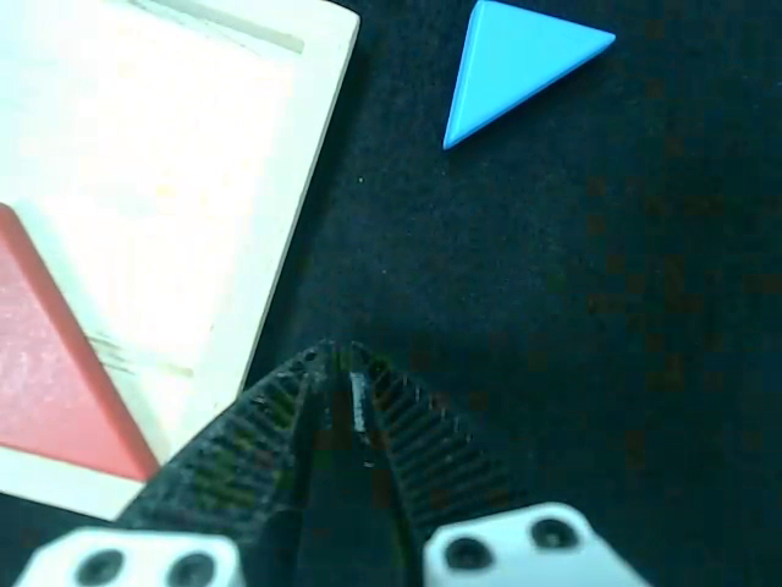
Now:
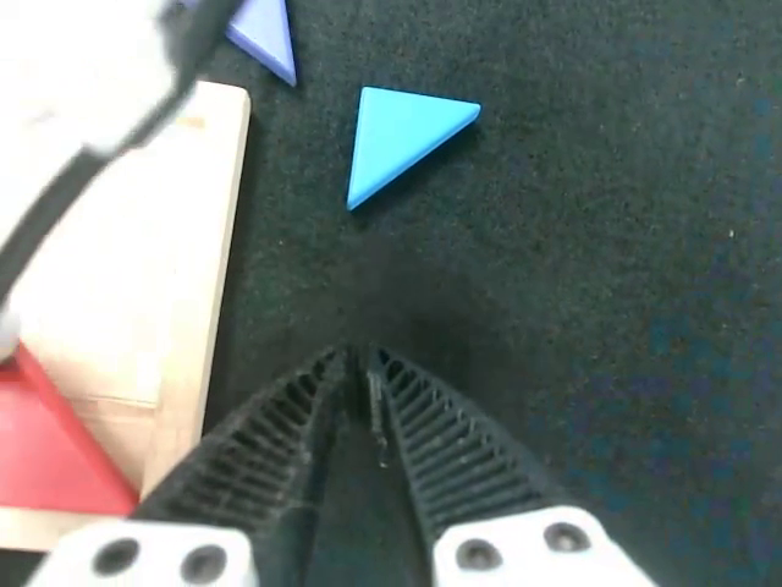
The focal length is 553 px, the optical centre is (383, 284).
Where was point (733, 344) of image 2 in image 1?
out of view
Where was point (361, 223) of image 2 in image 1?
[457, 166]
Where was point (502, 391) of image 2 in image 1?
[588, 369]
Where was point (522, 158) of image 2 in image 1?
[649, 105]
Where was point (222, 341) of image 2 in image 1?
[291, 286]
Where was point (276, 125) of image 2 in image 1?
[369, 38]
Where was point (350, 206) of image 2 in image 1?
[446, 145]
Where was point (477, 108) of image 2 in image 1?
[610, 39]
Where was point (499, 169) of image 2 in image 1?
[621, 116]
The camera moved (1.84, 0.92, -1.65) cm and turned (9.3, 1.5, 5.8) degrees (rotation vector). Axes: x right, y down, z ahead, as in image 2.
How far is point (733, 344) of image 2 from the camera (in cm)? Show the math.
Match in image 1: out of view, so can't triangulate
Estimated depth ≈ 16.5 cm
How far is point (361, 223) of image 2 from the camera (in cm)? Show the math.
Match in image 1: (457, 166)
Lens distortion: small
Without the rotation = (457, 166) rotated by (-9.3, -1.5, -5.8) degrees = (433, 252)
Disparity in x = 433 − 361 = 72 px
Pixels from centre = 433 − 383 = 50 px
Depth = (focal length × move right − pixels from centre × move ahead) / disparity = (553 × 1.84 − 50 × (-1.65)) / 72 = (1017.52 − (-82.5)) / 72 = 1100.02 / 72 = 15.3 cm
